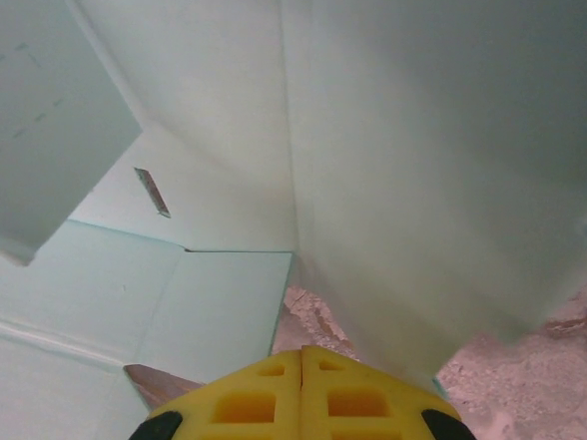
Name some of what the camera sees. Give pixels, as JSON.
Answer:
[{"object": "paper box", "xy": [414, 151]}]

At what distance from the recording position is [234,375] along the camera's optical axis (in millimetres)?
78

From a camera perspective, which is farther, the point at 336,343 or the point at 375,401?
the point at 336,343

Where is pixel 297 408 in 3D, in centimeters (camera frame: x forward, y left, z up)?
(6.5, -0.1, -3.1)

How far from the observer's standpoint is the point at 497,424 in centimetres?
20.5

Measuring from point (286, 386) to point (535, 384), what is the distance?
19.8 cm

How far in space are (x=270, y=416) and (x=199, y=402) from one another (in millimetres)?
14

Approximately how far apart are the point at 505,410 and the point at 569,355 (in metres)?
0.047

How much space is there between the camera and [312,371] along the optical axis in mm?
78

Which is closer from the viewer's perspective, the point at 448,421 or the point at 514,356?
the point at 448,421

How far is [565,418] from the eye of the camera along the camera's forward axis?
20.8 centimetres

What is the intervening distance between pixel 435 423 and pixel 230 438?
0.032m

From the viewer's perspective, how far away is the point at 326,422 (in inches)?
2.38

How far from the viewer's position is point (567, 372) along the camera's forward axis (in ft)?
0.687

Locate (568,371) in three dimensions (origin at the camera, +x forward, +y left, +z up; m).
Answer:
(0.209, -0.150, -0.083)

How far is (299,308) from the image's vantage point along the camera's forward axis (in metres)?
0.202

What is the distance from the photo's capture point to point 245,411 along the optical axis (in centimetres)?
7.3
